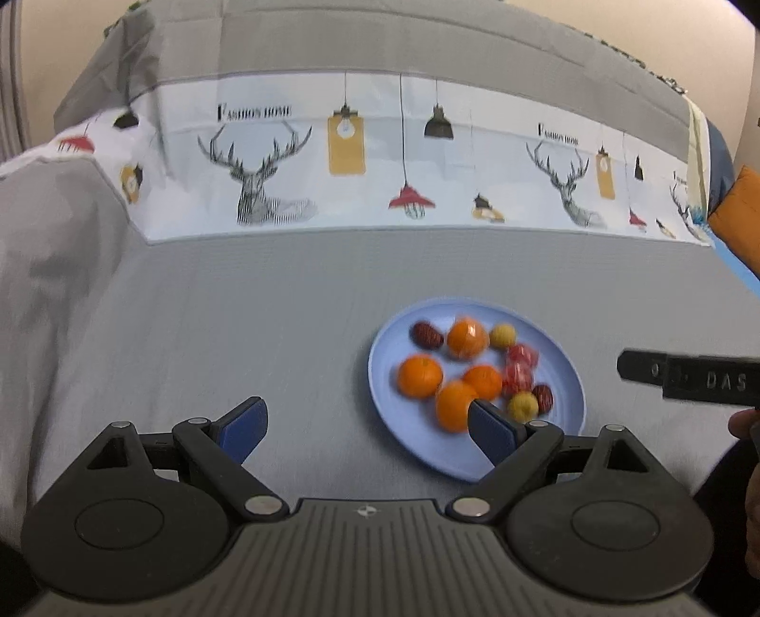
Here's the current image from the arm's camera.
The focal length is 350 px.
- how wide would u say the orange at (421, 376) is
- approximately 1.5 in
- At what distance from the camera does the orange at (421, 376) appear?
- approximately 11.1 in
